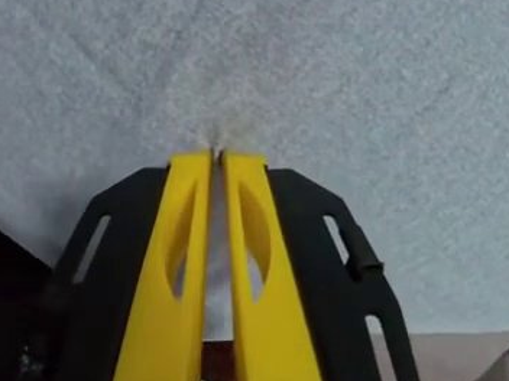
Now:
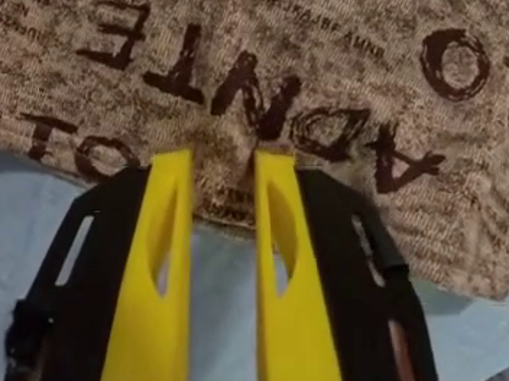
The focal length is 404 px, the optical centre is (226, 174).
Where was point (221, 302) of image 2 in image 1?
hidden
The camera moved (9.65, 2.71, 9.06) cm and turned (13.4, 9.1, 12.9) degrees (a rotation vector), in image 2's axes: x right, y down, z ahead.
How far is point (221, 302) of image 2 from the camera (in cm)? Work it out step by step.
In image 1: hidden, so can't triangulate
Depth by eye ≈ 20.4 cm
